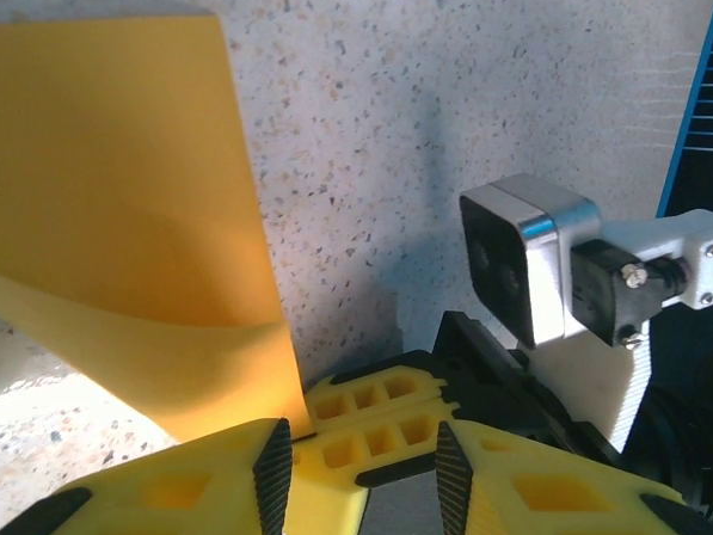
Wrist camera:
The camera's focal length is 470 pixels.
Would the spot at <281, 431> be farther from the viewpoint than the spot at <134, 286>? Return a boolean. false
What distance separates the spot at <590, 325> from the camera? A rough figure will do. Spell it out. twelve centimetres
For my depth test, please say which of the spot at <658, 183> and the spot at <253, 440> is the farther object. the spot at <658, 183>
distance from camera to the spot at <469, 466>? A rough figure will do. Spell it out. seven centimetres
